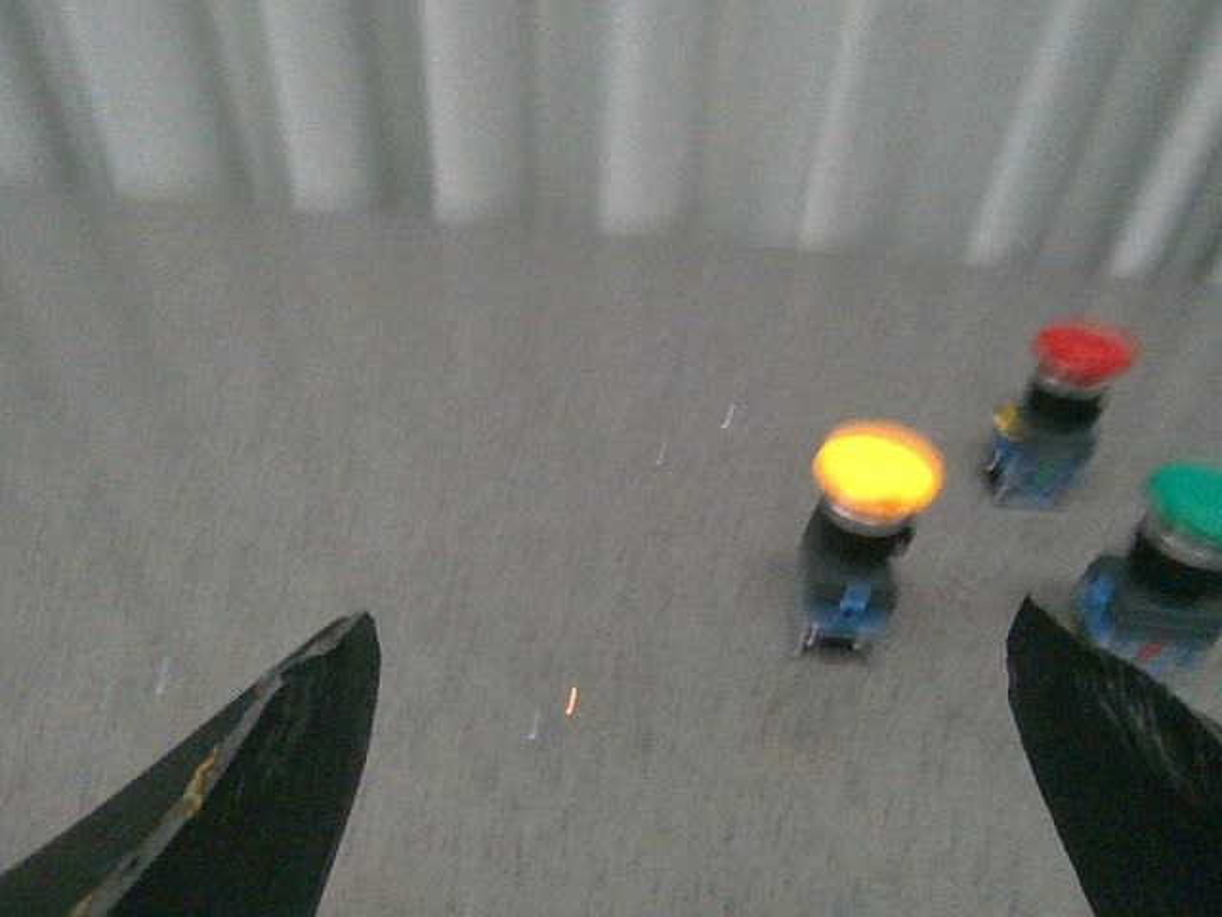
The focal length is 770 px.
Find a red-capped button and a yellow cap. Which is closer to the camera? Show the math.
Red-capped button: pixel (1083, 352), depth: about 31.1 cm
Yellow cap: pixel (881, 472), depth: about 23.2 cm
Comparison: 23.2 < 31.1
Answer: yellow cap
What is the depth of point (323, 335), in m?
0.47
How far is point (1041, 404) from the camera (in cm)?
32.5
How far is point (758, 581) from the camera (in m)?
0.30
